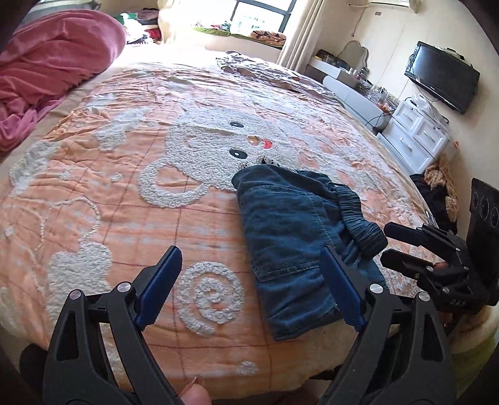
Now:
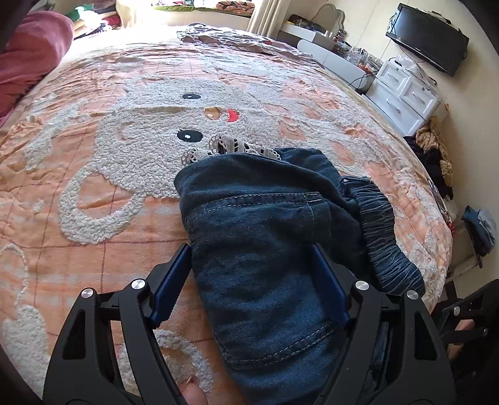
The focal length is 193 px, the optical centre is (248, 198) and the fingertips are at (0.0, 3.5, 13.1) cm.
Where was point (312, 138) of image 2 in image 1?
[323, 167]
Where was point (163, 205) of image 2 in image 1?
[222, 193]
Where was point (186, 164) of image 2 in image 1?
[241, 168]
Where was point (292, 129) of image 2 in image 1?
[309, 159]
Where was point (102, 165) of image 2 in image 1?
[175, 161]
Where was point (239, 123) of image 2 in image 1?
[272, 150]
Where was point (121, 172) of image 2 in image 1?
[191, 168]
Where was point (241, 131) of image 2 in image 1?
[273, 156]
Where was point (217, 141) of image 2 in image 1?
[262, 159]
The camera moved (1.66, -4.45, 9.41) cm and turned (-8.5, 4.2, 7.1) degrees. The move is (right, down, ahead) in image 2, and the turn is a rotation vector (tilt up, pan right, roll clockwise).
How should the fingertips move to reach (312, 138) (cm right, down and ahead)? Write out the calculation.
Same point in image 1: (323, 167)
Lens distortion: small
Without the rotation = (323, 167) rotated by (8.5, -4.2, -7.1) degrees = (304, 129)
Shift in y = 129 - 138 = -9 px, too small to triangulate
Depth by eye ~ 28.9 cm
Right of the camera ~ 10.3 cm
Down from the camera ~ -9.8 cm
Offset = (right, down, depth) - fingertips = (10.3, -9.8, 28.9) - (0.0, 3.5, 13.1) = (10.3, -13.3, 15.8) cm
Would the fingertips close on that exact spot? no
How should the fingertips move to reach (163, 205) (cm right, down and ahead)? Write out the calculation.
Same point in image 1: (222, 193)
Lens distortion: too large to triangulate
Depth by eye ~ 15.3 cm
Right of the camera ~ -7.3 cm
Down from the camera ~ 0.6 cm
Offset = (right, down, depth) - fingertips = (-7.3, 0.6, 15.3) - (0.0, 3.5, 13.1) = (-7.3, -2.9, 2.2) cm
Would the fingertips close on that exact spot? no
